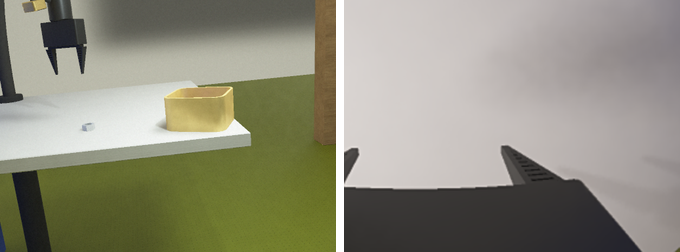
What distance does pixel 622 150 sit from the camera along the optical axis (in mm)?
341

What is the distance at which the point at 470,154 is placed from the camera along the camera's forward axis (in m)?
0.297

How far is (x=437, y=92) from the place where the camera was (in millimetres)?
270

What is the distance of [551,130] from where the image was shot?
310 millimetres

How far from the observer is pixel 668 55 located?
0.320m

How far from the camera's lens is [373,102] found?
0.259 meters
